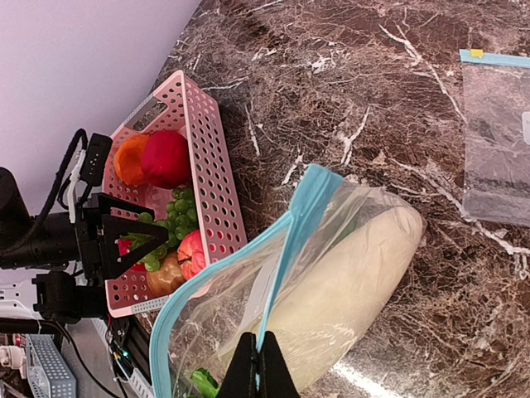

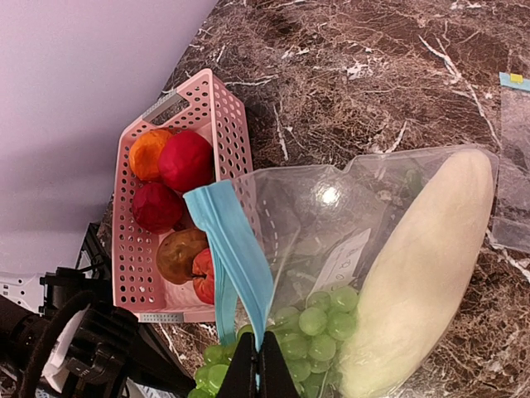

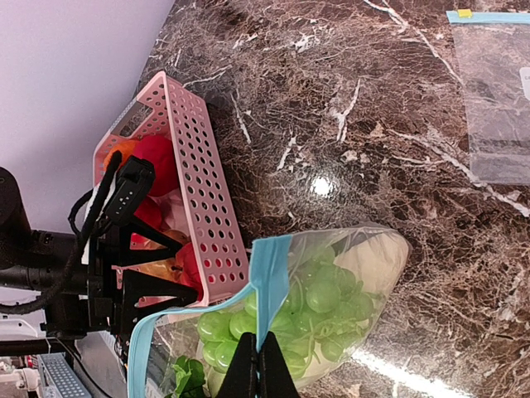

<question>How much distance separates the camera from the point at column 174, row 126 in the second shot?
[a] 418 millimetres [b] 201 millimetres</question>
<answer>a</answer>
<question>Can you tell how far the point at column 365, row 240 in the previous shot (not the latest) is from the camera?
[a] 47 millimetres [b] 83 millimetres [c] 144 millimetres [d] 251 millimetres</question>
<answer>d</answer>
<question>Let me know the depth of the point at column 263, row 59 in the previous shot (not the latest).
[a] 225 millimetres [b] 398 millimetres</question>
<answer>b</answer>
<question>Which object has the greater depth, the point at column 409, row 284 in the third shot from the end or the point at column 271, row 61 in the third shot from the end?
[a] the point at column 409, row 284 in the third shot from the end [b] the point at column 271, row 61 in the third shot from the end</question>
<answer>b</answer>
